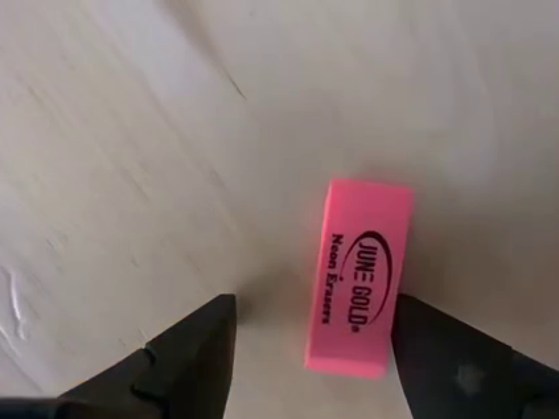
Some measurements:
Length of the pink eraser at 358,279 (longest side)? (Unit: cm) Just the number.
4.6
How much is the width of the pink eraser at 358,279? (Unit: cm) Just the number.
1.9
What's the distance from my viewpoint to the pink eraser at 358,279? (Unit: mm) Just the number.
100
